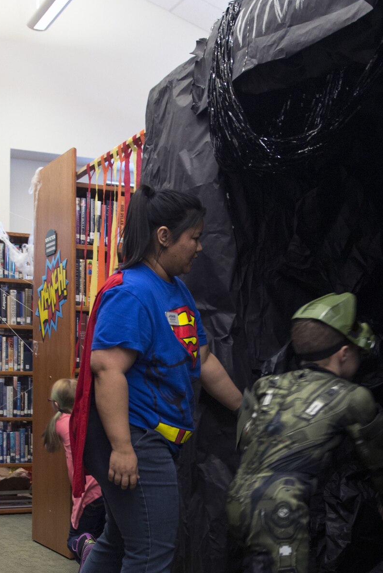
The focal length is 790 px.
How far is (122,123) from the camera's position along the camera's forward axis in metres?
7.41

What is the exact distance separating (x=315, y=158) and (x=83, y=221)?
1533 millimetres

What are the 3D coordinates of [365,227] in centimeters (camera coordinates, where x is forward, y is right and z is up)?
(251, 54, 18)

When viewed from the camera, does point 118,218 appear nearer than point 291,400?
No

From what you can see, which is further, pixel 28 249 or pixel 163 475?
pixel 28 249

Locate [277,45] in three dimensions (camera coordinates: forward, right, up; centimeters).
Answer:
(183, 19, 54)

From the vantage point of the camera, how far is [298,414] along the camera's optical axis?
1794 millimetres

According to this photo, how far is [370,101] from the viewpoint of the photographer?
2.21 meters

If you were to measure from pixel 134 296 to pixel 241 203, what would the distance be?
566 mm

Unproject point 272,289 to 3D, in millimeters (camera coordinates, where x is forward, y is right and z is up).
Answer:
(2476, 249, -10)

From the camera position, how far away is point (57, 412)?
3494 millimetres

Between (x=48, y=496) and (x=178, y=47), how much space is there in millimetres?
5193

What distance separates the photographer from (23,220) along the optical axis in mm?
7409

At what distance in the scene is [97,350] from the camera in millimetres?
1954

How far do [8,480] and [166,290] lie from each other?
327cm

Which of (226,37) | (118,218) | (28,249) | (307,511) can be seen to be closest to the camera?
(307,511)

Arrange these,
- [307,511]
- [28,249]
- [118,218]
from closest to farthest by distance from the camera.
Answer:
[307,511] → [118,218] → [28,249]

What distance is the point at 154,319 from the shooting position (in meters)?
1.99

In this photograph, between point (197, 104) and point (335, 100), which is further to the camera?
point (197, 104)

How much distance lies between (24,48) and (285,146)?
5584mm

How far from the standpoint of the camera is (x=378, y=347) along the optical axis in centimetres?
236

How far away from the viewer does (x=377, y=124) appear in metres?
2.31

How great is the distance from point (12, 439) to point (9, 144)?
10.1 ft
